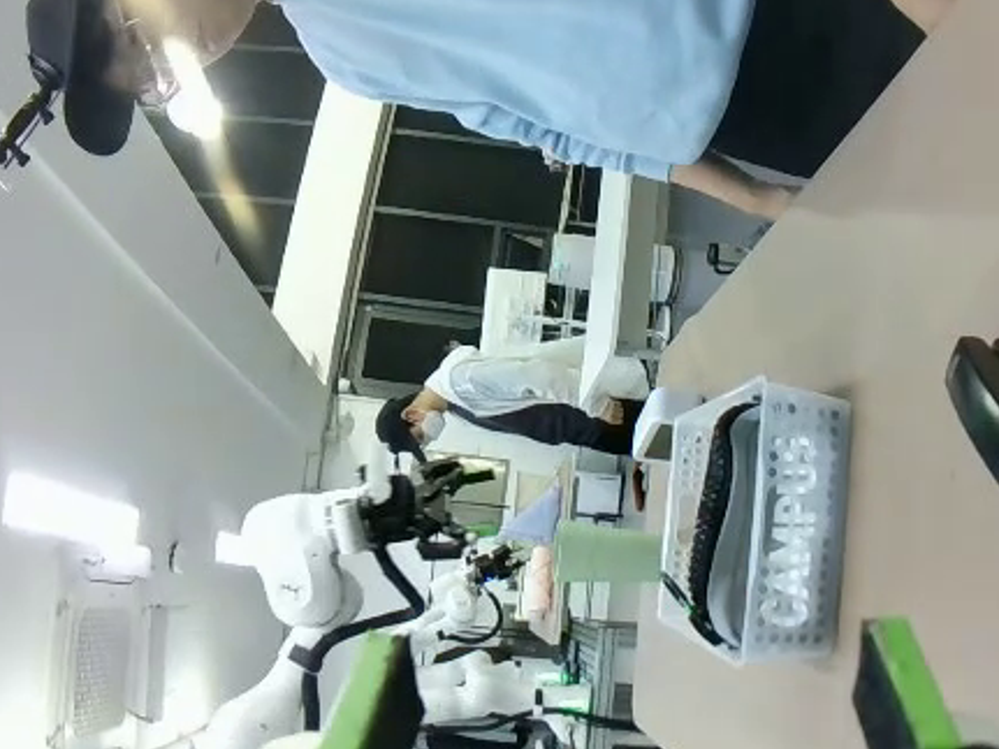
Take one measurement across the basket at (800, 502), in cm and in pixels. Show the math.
Physical size ≈ 20.3 cm
Opposite edges: (743, 662), (767, 380)
Apparent size = √((767 − 743)² + (662 − 380)²) = 283 px
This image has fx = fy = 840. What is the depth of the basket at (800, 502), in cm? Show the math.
Distance = focal length × physical size ÷ apparent size = 840 × 20.3 ÷ 283 = 60.3 cm
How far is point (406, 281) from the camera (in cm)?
591.7
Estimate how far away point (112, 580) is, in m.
2.839
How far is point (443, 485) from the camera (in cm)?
107.9
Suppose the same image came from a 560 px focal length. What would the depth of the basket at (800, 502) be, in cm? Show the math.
Distance = focal length × physical size ÷ apparent size = 560 × 20.3 ÷ 283 = 40.2 cm
